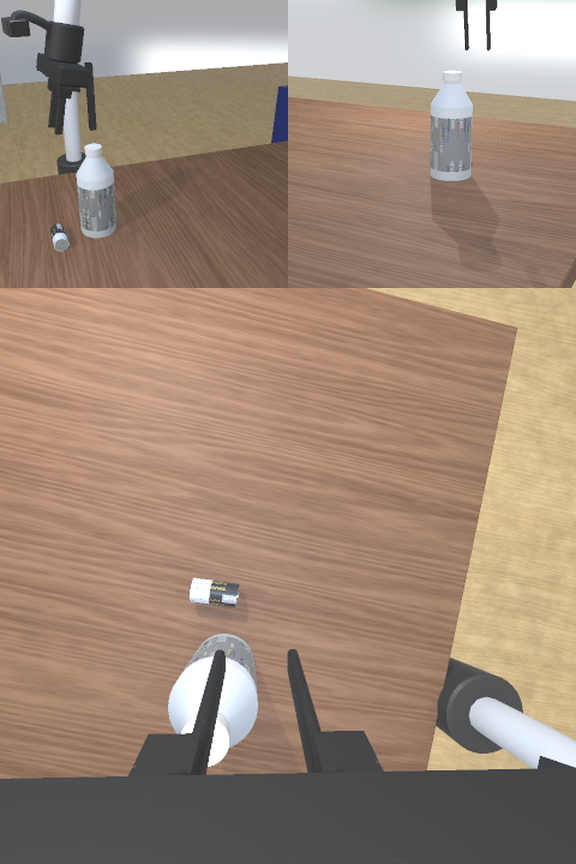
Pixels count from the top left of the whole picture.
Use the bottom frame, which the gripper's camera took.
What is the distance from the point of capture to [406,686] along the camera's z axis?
387mm

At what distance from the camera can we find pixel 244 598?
0.36 m

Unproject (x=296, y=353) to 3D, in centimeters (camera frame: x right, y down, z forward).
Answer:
(1.0, -25.5, 36.9)

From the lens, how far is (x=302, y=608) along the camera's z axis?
14.60 inches

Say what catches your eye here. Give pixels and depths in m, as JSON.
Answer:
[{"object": "bottle", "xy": [233, 695], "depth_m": 0.224}, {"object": "battery", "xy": [214, 592], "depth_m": 0.332}]

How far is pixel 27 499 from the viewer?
331 mm

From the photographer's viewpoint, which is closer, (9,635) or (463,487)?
(9,635)

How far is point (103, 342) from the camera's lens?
342 mm

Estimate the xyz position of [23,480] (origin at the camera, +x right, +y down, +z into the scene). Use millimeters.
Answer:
(-290, -105, 331)

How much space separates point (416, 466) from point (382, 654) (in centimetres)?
22.4

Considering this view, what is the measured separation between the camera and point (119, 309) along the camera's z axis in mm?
344

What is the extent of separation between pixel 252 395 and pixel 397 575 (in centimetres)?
26.6

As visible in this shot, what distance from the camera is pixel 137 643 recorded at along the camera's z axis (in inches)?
13.65

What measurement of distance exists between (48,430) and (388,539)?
40.1cm

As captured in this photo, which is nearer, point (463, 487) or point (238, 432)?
point (238, 432)

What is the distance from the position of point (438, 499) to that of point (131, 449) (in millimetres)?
357

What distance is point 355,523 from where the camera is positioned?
379 mm
